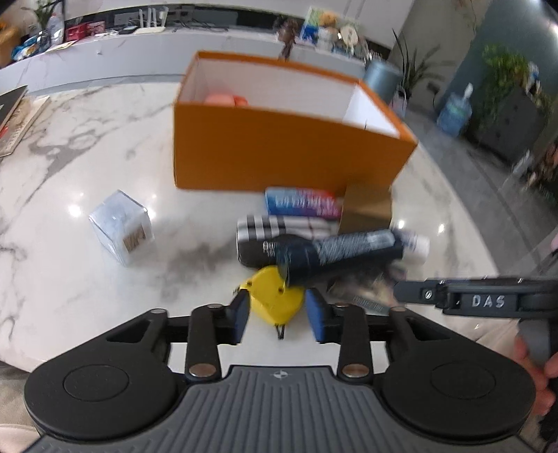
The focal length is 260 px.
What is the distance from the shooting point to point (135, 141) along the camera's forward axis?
1.087 feet

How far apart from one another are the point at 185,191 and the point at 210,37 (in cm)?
148.2

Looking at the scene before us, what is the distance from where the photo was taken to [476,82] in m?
1.69

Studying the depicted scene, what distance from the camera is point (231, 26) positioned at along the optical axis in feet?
4.50

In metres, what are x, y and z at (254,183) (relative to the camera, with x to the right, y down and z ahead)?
(-0.031, -0.060, 0.307)

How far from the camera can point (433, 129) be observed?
193.8cm

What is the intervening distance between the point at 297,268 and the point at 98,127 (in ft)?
1.32

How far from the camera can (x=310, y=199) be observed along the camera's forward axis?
0.32 m

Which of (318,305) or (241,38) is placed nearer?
(318,305)

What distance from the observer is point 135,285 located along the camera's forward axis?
21.6 centimetres

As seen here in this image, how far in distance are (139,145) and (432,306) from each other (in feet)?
1.51

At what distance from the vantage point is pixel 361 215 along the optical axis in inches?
11.06

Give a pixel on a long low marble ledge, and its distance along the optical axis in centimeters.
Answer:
(104, 59), 110.2 centimeters

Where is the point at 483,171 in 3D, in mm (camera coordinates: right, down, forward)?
(1844, -563, 1791)

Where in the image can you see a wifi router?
[148, 23]

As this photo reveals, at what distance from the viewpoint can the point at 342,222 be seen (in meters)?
0.29

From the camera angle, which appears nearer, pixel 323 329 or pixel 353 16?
pixel 323 329

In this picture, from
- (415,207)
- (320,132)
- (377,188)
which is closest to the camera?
(320,132)

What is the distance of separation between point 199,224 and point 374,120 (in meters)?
0.31
